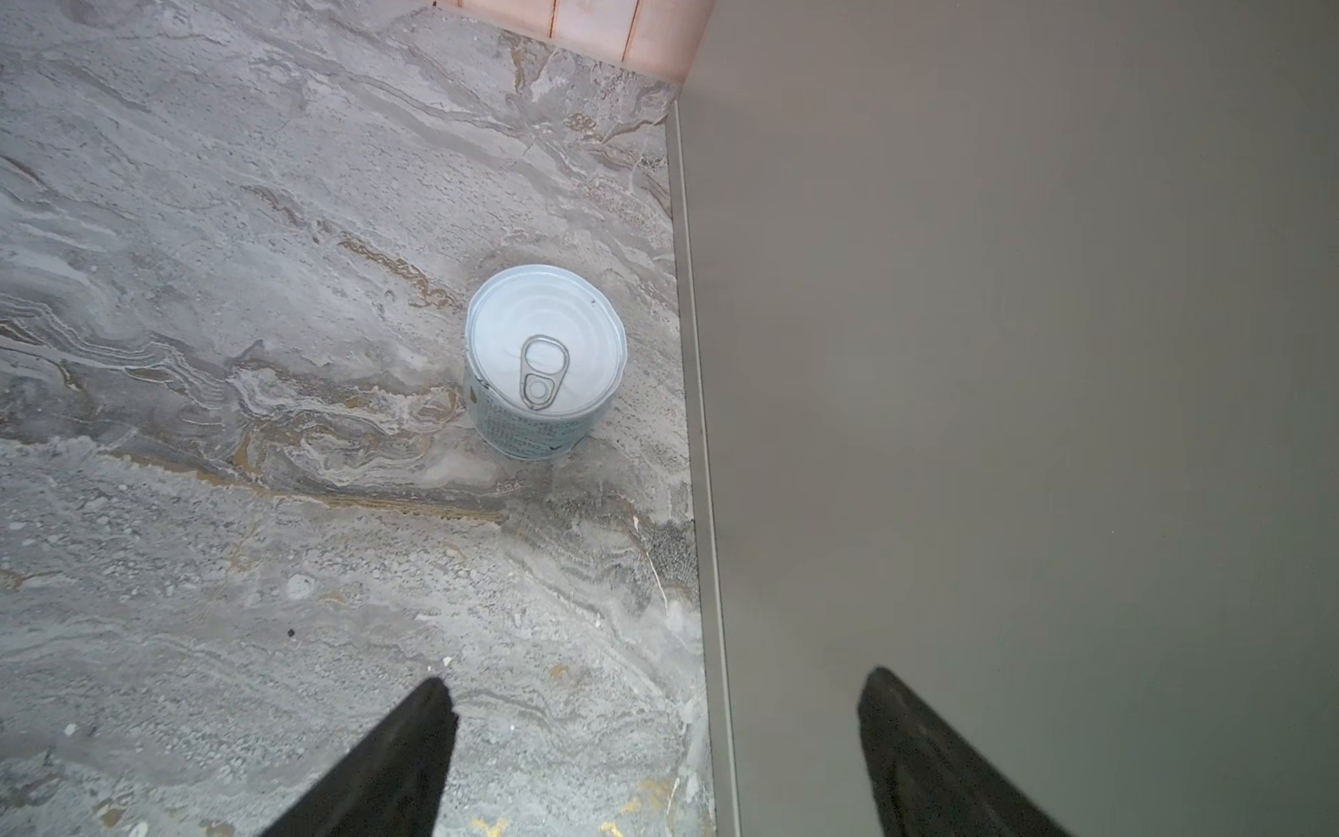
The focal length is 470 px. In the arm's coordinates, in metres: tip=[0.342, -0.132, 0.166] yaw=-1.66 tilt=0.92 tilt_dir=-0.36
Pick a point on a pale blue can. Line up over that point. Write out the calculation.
Pale blue can: at (542, 363)
Going straight down, the gripper lands at: (547, 671)
Error right in the image ≈ -0.020 m
Error up in the image ≈ 0.122 m
Image right, in the arm's axes = (cos(yaw), sin(yaw)) = (cos(-1.66), sin(-1.66)) = (-0.089, -0.996)
Image up, in the arm's axes = (-sin(yaw), cos(yaw)) = (0.996, -0.089)
Move = error right × image right + error up × image up = -0.020 × (-0.089, -0.996) + 0.122 × (0.996, -0.089) = (0.123, 0.009) m
Goal = tip + move = (0.342, -0.132) + (0.123, 0.009) = (0.465, -0.123) m
Distance to move = √(0.123² + 0.009²) = 0.123 m
Already lined up (within 0.02 m)? 0.123 ≥ 0.02, so no
